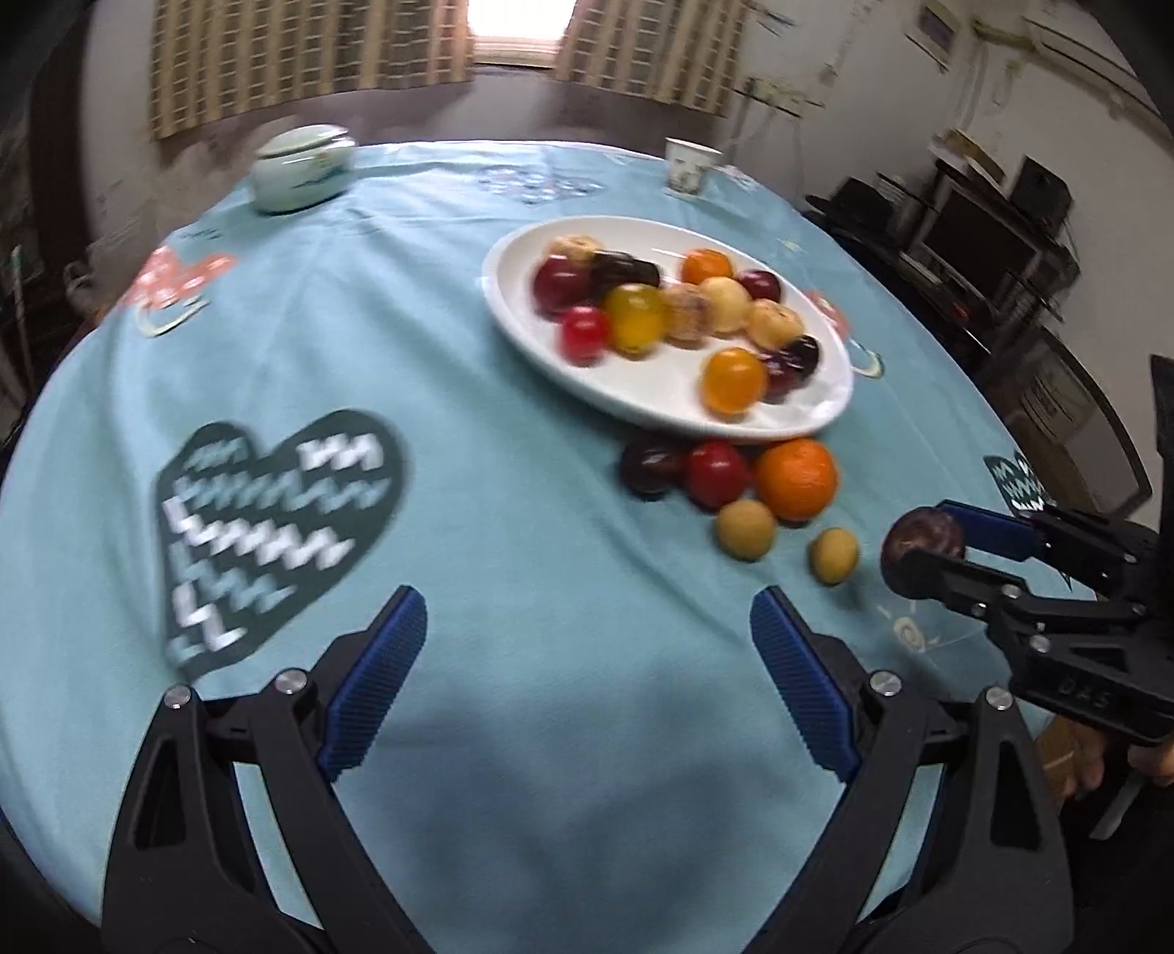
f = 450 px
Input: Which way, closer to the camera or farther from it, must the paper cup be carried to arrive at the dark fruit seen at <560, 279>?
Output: closer
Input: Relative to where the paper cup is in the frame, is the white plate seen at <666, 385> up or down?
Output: down
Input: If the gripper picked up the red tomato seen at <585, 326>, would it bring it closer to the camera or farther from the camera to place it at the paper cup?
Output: farther
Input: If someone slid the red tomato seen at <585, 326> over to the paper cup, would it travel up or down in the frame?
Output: up
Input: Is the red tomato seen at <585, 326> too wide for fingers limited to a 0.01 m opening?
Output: yes
